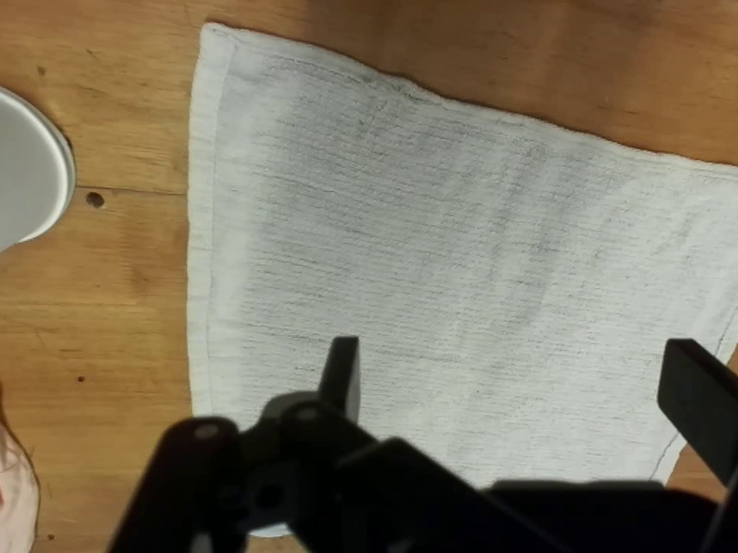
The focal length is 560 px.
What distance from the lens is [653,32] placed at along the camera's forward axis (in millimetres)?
297

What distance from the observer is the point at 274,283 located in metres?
0.36

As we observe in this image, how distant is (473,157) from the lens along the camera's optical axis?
32.8 cm

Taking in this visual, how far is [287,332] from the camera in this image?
385 mm

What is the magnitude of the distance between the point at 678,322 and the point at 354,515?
377mm

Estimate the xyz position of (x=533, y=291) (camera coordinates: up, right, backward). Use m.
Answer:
(-0.010, 0.112, -0.377)

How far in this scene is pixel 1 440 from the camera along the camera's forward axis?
40.5 cm

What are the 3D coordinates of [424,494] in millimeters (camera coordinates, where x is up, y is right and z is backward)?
(-33, 8, -85)

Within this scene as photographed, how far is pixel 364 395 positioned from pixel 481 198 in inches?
6.70

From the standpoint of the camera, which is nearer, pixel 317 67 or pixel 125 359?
pixel 317 67

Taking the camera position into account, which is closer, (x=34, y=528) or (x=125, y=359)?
(x=125, y=359)

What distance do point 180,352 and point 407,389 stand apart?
0.16 metres

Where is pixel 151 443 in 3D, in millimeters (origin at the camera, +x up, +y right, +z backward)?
(-124, -160, -430)

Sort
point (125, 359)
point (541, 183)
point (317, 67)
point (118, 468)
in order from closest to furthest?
point (317, 67) → point (541, 183) → point (125, 359) → point (118, 468)

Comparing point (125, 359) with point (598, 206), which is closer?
point (598, 206)

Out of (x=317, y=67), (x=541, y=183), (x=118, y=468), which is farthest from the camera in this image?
(x=118, y=468)

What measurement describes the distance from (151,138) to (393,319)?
183 millimetres

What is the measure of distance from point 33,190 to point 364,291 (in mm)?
189

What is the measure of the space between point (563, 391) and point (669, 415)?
284mm

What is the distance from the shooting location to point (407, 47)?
29.7 centimetres

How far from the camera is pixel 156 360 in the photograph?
394 millimetres

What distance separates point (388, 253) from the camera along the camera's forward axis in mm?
358

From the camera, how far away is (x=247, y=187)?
33.2cm
